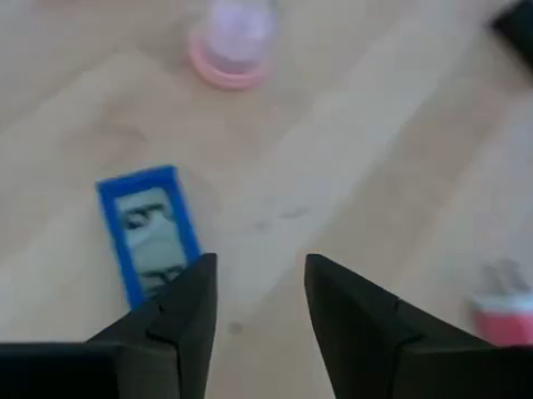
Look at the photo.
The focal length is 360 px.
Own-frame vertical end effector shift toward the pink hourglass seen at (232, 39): Up.
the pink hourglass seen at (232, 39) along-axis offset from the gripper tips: 10cm.
